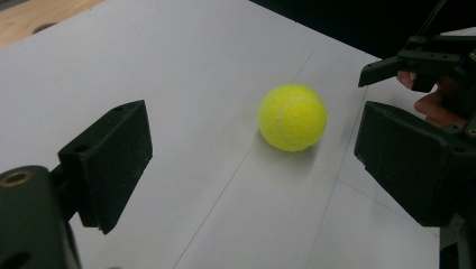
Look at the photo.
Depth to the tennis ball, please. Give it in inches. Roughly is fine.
8
